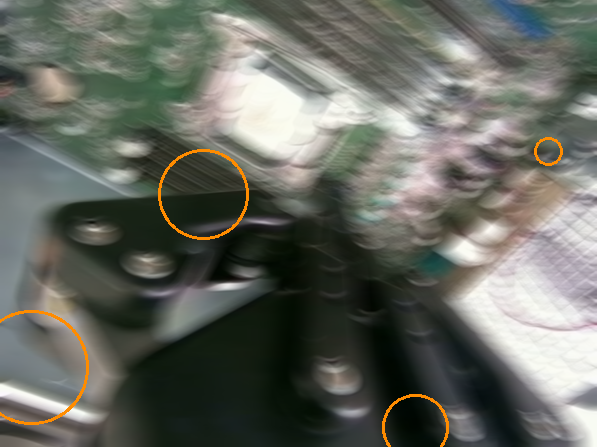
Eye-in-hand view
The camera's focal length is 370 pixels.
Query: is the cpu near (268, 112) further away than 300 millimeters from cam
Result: nope
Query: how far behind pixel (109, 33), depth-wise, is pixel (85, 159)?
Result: 39 millimeters
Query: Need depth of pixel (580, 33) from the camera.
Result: 159 millimeters
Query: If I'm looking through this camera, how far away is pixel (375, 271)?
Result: 108 millimeters
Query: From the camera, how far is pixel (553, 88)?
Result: 211 millimeters
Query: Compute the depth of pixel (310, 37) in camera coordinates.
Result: 197 millimeters
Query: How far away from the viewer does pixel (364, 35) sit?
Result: 197 millimeters
